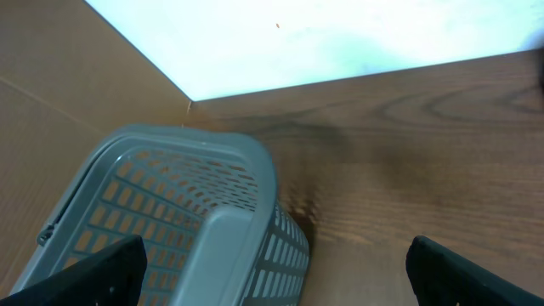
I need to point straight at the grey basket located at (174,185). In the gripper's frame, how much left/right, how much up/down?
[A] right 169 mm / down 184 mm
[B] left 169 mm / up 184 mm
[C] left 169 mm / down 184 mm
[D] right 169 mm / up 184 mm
C
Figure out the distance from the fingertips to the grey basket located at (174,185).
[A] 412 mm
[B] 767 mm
A
